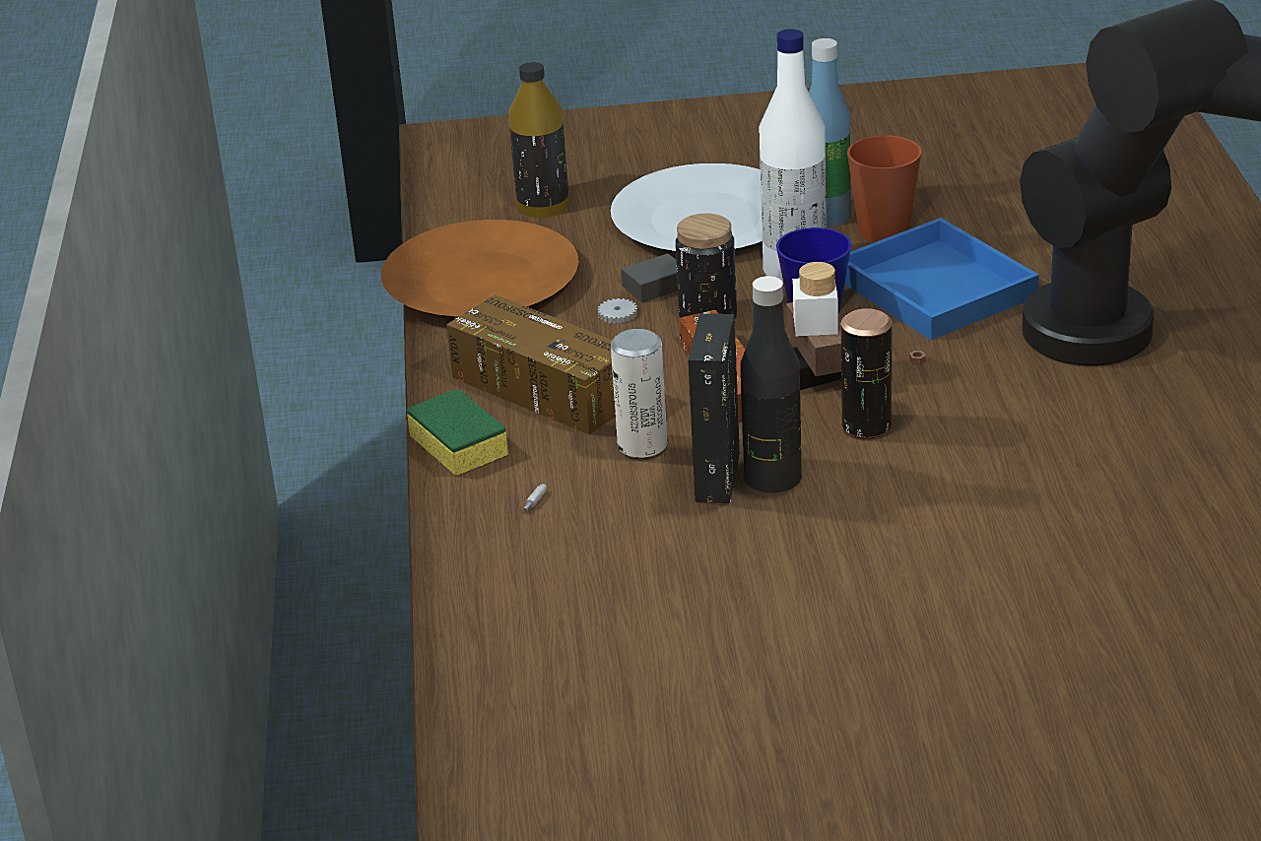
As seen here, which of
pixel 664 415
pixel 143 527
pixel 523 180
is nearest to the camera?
pixel 143 527

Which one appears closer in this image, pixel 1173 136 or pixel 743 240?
pixel 743 240

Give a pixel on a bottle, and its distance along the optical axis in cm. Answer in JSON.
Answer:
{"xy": [538, 147], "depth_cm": 294.0}

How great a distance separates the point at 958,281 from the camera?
2.796 meters

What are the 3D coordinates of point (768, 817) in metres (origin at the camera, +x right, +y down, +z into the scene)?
(0.119, 0.342, 2.047)

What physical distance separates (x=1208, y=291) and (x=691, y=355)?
2.384ft

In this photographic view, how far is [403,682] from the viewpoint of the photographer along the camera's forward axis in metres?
3.224

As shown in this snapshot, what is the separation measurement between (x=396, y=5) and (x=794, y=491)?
9.810 ft

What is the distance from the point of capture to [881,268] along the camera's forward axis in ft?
9.292

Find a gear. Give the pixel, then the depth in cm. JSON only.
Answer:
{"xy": [617, 311], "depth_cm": 277.1}

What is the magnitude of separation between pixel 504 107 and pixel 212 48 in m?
0.736

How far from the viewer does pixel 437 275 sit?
287.6 cm

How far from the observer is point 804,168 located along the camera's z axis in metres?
2.740

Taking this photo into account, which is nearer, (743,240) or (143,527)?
(143,527)

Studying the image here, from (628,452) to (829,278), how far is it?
29.1 cm

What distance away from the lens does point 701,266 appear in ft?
8.821

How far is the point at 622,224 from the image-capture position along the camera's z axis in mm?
2931

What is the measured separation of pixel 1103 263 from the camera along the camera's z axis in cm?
258.9

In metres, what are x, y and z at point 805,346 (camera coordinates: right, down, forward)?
(0.192, -0.081, 2.609)
